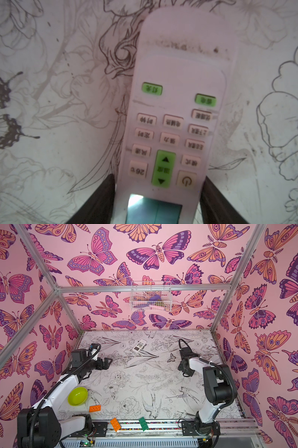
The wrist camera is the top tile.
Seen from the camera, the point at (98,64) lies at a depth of 90 mm.
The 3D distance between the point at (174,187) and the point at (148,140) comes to 32 mm.
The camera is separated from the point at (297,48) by 77 mm.
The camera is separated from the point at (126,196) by 83 mm.
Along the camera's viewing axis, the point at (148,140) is 75 mm out.
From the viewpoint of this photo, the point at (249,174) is 93 mm away.
